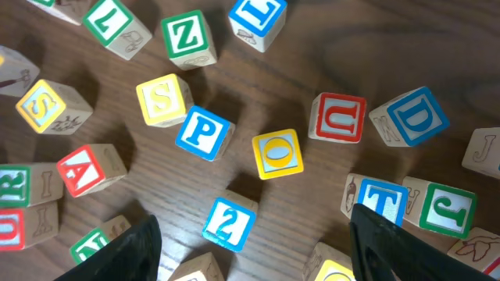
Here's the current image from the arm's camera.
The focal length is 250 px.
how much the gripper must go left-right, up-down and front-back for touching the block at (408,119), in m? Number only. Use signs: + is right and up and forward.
[0.103, 0.015, 0.081]
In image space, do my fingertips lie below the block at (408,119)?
yes
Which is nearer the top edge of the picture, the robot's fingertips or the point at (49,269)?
the robot's fingertips
